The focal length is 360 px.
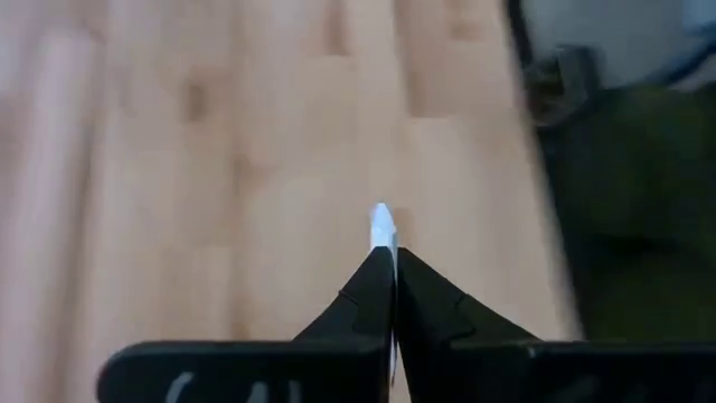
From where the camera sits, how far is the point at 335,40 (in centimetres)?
28.6

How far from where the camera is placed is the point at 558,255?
0.260 m

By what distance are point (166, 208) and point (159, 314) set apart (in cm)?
6.8

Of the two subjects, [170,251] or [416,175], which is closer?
[170,251]

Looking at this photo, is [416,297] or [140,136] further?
[140,136]

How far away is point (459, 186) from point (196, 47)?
223 mm

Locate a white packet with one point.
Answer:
(384, 227)

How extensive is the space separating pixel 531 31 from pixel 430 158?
0.152m

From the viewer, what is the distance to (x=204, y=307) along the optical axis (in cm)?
22.9

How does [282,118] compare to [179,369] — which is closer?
[179,369]

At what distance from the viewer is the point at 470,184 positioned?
26.7 cm

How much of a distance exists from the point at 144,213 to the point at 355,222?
141mm

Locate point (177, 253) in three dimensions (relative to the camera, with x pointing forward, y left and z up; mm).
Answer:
(236, 120, -32)

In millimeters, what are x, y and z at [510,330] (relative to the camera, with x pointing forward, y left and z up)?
(61, -26, -21)

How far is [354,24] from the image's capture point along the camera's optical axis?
0.291 metres

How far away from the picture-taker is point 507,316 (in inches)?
9.70

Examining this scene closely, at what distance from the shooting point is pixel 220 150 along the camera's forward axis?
255 millimetres

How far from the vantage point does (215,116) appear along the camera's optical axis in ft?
0.854
